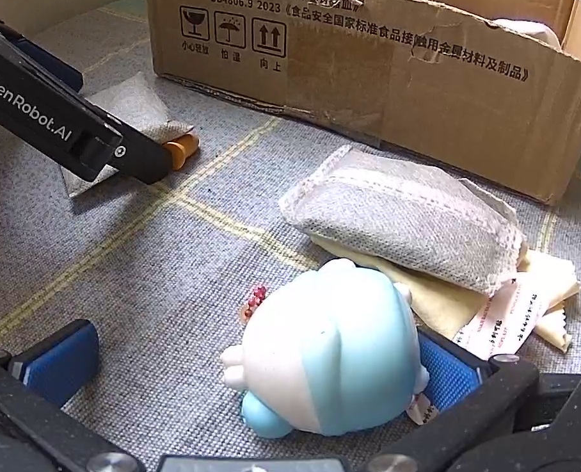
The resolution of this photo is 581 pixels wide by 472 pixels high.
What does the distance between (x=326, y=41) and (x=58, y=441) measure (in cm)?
20.9

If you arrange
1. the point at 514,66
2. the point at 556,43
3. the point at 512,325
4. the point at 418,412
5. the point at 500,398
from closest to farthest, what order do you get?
the point at 500,398
the point at 418,412
the point at 512,325
the point at 514,66
the point at 556,43

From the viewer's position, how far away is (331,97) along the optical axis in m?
0.237

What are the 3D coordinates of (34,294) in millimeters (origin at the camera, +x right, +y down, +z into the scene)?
(-97, 23, 163)

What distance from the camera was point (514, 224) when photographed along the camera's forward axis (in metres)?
0.176

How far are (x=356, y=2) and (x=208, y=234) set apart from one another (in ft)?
0.402

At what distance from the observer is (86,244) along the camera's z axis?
0.605 feet

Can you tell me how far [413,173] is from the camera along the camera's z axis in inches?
7.43

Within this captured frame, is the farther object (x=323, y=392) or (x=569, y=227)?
(x=569, y=227)

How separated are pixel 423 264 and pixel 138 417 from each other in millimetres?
105

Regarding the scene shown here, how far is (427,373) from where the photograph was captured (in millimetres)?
113

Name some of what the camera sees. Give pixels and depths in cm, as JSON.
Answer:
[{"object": "yellow cloth", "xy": [445, 302], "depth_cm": 16.0}, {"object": "blue-and-white plush toy", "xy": [334, 361], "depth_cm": 9.7}]

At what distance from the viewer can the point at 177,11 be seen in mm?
247

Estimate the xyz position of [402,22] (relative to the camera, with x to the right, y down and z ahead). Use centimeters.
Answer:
(5.1, -9.4, 19.4)

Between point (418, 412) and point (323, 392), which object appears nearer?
point (323, 392)

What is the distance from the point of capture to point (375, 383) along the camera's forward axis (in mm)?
98

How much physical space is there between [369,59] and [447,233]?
9.8cm

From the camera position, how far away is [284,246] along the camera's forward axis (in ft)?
0.625
